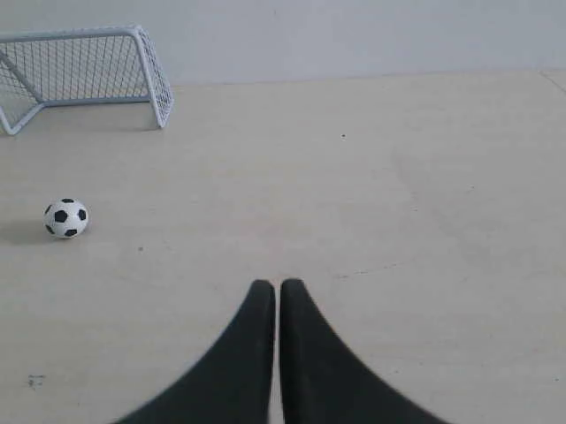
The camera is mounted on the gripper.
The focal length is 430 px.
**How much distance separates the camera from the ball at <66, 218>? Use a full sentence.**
The distance between the lens and the ball at <66, 218> is 15.0 inches.

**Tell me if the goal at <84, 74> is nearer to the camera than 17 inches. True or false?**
False

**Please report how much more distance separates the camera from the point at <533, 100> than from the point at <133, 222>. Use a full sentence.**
The camera's distance to the point at <533, 100> is greater than its distance to the point at <133, 222> by 6.1 inches.

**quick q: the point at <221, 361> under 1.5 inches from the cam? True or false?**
False

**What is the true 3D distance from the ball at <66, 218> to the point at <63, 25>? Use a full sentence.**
Between the ball at <66, 218> and the point at <63, 25>, the distance is 14.6 inches.

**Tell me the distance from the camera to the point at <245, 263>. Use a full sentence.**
The depth at the point at <245, 263> is 14.3 inches.

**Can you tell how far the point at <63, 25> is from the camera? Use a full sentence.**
The distance from the camera to the point at <63, 25> is 24.3 inches.

